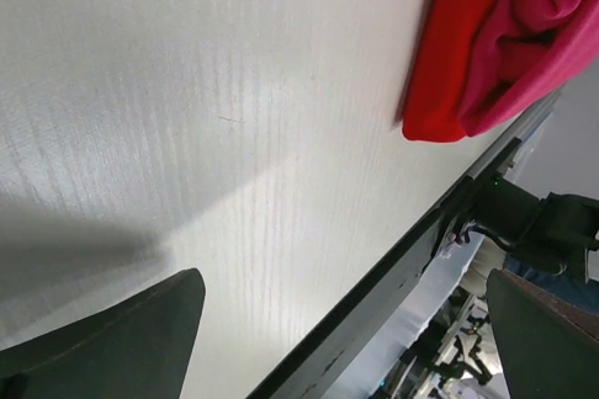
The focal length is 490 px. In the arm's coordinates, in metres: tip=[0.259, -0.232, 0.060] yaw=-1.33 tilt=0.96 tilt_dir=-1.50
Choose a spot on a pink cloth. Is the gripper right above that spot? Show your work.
Pink cloth: at (565, 0)
Going straight down, the gripper lands at: (231, 206)
Gap right in the picture ≈ 0.129 m
Gap up in the picture ≈ 0.027 m
Picture right, in the arm's axes = (cos(yaw), sin(yaw)) = (cos(-1.33), sin(-1.33)) = (0.238, -0.971)
Picture up, in the arm's axes = (-sin(yaw), cos(yaw)) = (0.971, 0.238)
Move = gap right · picture right + gap up · picture up = 0.129 · (0.238, -0.971) + 0.027 · (0.971, 0.238) = (0.057, -0.119) m
Goal = tip + move = (0.259, -0.232) + (0.057, -0.119) = (0.316, -0.351) m
Distance to move = √(0.057² + (-0.119)²) = 0.132 m
Lined up (within 0.02 m)? 0.132 ≥ 0.02, so no
